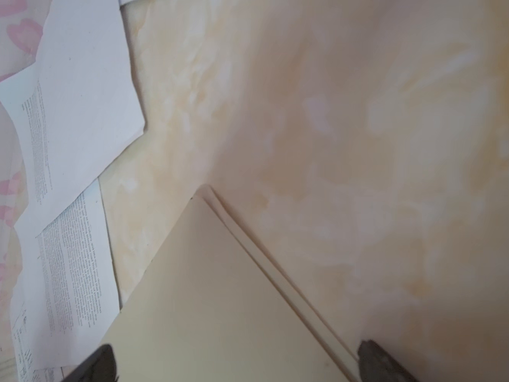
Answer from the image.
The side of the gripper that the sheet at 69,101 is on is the left.
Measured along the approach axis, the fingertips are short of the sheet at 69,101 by twenty-two centimetres.
